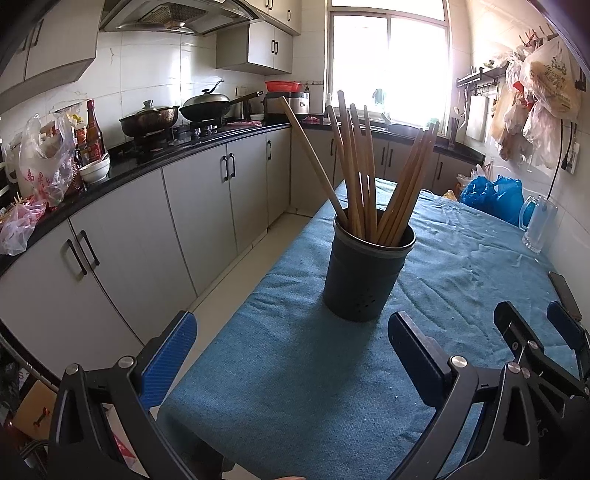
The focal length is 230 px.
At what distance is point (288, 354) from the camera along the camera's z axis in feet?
0.643

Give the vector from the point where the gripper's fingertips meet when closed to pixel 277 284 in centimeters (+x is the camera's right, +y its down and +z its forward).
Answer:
(-1.8, 1.0, 13.9)

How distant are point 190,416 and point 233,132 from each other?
3.881ft

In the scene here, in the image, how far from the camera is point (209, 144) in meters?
0.870

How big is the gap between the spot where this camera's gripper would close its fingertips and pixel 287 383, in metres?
0.093

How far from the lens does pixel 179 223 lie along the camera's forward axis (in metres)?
0.845

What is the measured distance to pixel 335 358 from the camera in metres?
0.192

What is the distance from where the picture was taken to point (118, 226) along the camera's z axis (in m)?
0.571

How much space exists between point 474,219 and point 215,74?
71.63 inches

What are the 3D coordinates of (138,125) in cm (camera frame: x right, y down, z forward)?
(-65.4, -51.5, 69.4)

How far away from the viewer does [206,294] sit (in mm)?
1152

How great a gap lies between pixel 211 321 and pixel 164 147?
84.1 centimetres

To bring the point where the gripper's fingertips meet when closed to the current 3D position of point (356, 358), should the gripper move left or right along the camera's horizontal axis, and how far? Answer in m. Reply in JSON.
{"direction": "right", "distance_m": 0.061}

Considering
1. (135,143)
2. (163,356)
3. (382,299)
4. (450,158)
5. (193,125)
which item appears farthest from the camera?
(450,158)

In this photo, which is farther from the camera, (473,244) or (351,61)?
(351,61)

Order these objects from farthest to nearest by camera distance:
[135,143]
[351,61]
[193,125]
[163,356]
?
[351,61] > [193,125] > [135,143] > [163,356]

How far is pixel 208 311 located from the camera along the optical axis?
107.4 cm

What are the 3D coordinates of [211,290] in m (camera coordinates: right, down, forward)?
(-0.453, 0.242, 1.185)

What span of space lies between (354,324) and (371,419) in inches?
4.16

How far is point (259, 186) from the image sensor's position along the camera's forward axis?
1.370 m

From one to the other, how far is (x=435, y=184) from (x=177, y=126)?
5.778ft

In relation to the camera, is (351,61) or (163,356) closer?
(163,356)

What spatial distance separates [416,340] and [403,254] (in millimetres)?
119

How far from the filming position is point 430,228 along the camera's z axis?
1.345 ft

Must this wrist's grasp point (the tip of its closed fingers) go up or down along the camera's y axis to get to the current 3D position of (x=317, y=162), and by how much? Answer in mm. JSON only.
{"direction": "up", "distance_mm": 105}

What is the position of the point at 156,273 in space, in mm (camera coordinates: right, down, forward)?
(-545, 107, 788)
